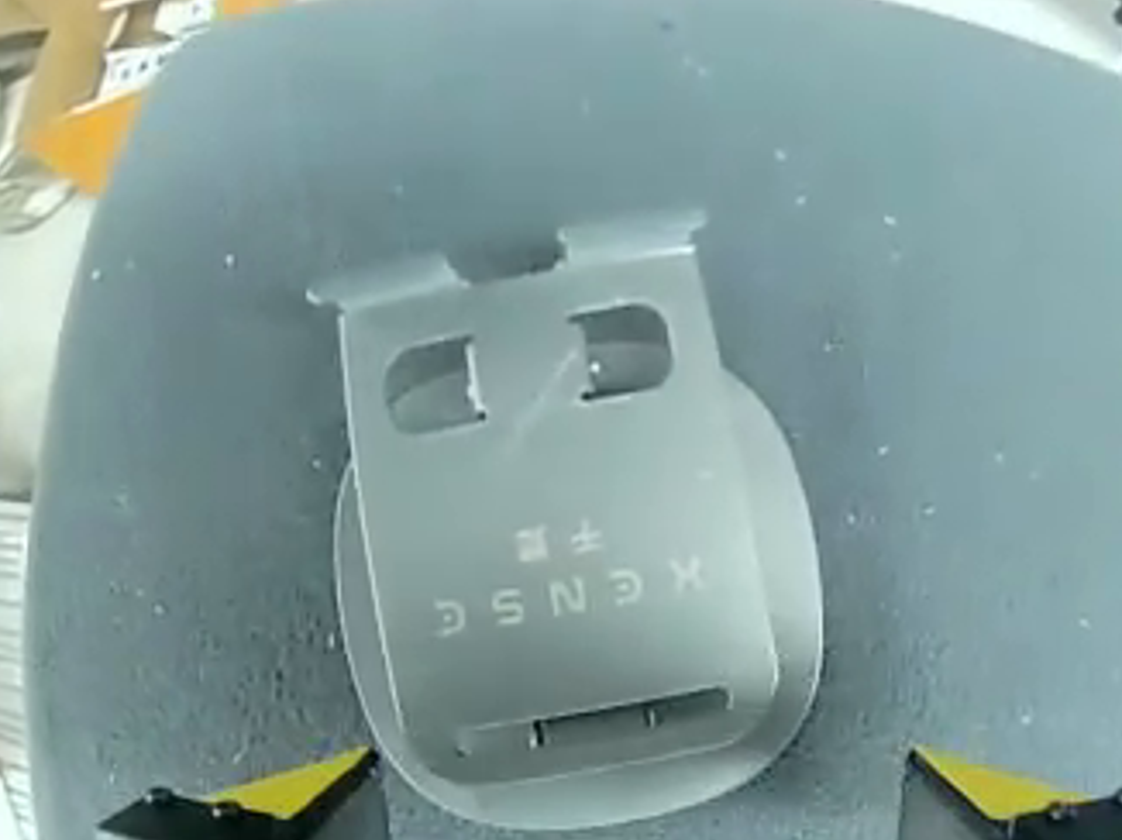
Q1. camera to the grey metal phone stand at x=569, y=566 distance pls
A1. Approximately 10.7 centimetres

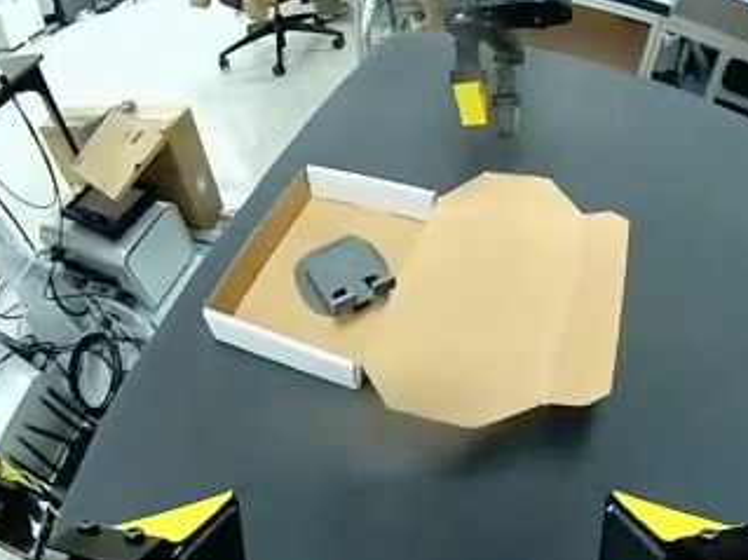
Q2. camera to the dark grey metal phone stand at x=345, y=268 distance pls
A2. Approximately 43.4 centimetres

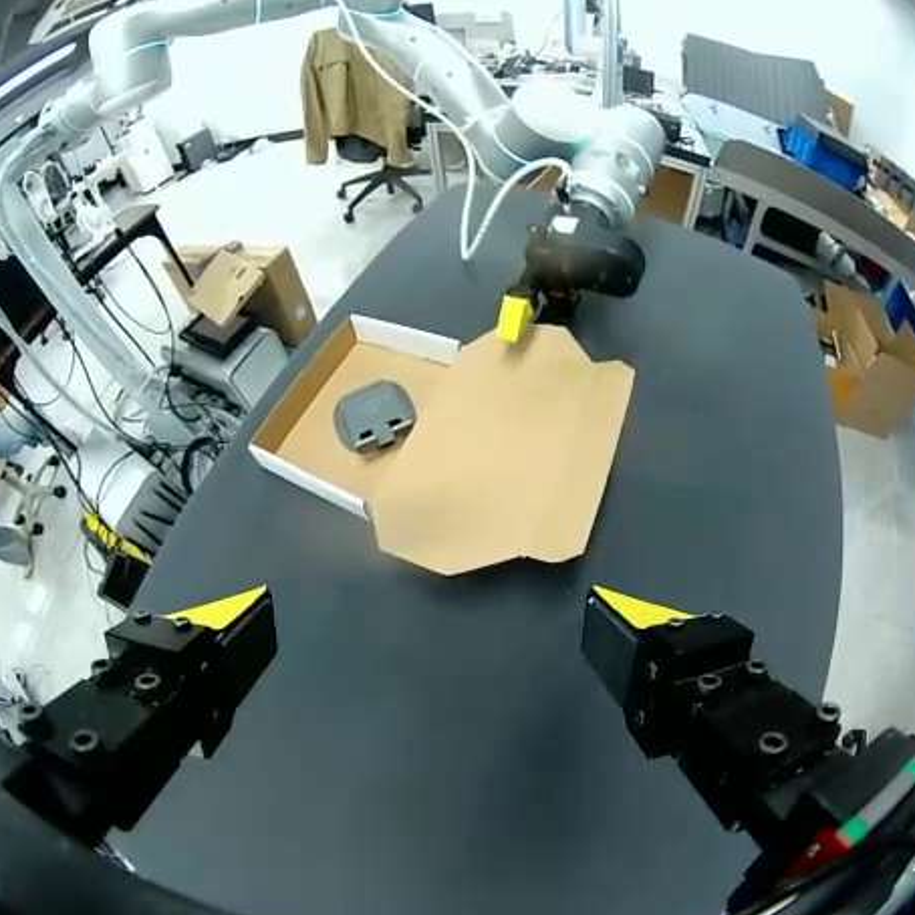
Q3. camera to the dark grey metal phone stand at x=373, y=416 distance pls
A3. Approximately 41.8 centimetres

